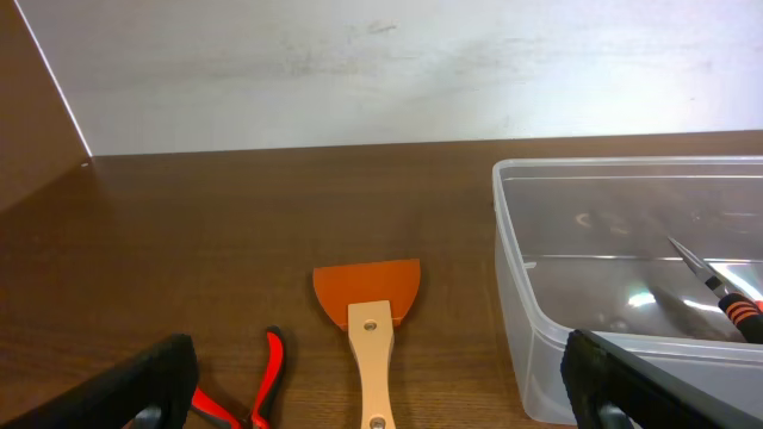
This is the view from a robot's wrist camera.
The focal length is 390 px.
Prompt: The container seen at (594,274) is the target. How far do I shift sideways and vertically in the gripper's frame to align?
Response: The gripper should go 190mm right and 127mm down.

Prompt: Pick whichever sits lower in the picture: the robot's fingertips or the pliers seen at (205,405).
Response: In the picture, the pliers seen at (205,405) appears lower than the robot's fingertips.

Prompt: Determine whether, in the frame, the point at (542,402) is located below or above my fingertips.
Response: The point at (542,402) appears below the fingertips in the frame.

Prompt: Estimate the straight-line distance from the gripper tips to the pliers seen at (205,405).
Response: It measures 216mm.

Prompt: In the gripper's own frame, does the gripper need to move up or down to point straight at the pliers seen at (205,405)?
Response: Move down.

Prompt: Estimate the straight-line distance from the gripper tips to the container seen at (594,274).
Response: It measures 314mm.

